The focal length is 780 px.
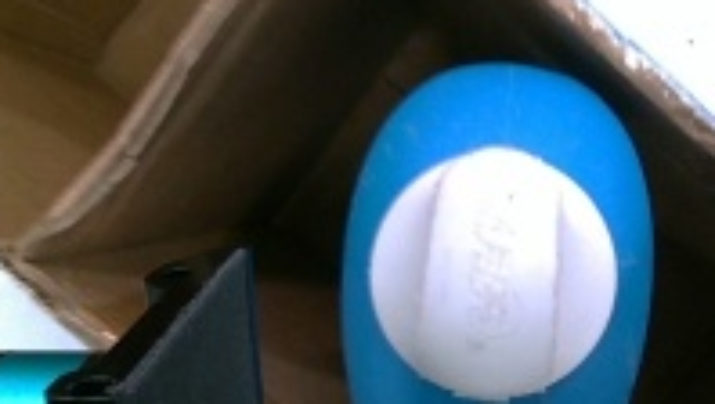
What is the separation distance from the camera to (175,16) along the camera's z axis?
1.022 feet

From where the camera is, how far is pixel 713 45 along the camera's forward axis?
0.897 ft

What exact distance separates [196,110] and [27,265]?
0.138 ft

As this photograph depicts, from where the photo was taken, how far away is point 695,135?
11.8cm

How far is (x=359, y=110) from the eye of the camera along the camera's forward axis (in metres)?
0.282

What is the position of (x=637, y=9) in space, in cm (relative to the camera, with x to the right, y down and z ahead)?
(10.1, -6.9, 27.9)

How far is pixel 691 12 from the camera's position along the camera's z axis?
275 millimetres

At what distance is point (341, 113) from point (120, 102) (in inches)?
3.36

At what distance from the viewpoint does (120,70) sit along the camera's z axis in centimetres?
31.3

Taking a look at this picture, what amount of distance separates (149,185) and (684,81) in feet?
0.660

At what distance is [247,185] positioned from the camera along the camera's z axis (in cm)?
22.4

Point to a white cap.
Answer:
(500, 297)

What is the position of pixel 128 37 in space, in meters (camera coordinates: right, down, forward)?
(-0.085, -0.061, 0.313)

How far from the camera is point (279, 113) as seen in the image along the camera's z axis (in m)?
0.206

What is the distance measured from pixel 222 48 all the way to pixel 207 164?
0.136ft
